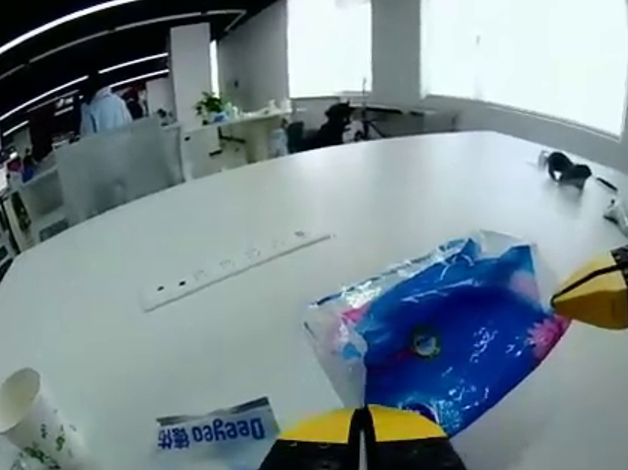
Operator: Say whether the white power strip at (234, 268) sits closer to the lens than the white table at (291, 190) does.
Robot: Yes.
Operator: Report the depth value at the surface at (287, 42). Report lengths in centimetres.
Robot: Somewhere near 394.8 cm.
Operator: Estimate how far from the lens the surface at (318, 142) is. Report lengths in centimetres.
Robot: About 255.5 cm.
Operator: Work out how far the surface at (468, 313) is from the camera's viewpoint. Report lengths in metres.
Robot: That's 0.153 m.
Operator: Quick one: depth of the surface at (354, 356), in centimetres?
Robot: About 13.5 cm.
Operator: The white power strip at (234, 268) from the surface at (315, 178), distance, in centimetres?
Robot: Around 41.2 cm, point to point.
